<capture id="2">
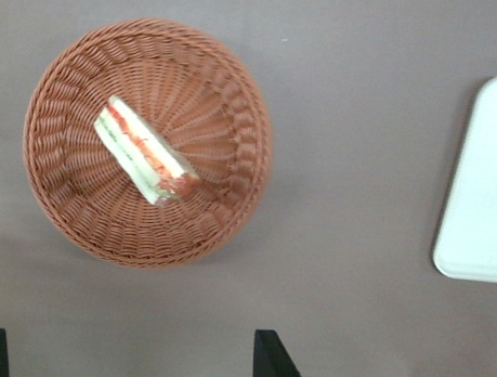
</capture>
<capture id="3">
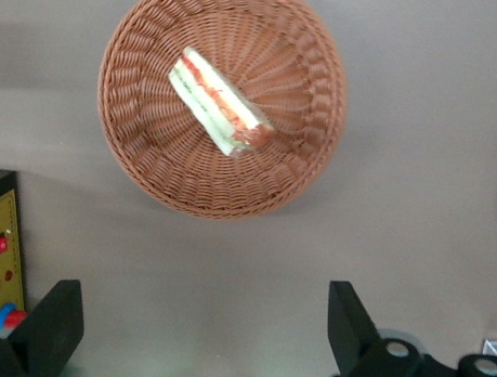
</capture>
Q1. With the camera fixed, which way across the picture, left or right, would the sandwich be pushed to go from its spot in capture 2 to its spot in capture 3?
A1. right

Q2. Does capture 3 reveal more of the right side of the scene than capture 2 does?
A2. no

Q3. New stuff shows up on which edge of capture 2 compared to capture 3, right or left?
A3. right

